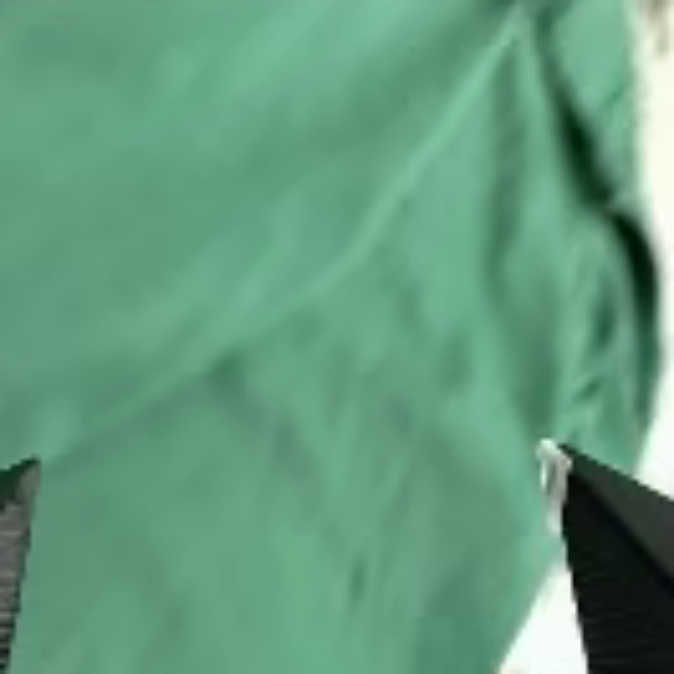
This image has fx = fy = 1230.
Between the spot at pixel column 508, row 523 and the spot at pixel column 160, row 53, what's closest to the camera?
spot at pixel column 160, row 53
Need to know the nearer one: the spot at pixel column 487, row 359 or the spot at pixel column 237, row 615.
spot at pixel column 237, row 615
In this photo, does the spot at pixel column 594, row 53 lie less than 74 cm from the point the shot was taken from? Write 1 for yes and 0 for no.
1
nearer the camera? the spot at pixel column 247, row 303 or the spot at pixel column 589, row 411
spot at pixel column 247, row 303
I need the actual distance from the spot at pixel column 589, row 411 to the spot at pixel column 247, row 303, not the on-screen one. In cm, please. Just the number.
29.1
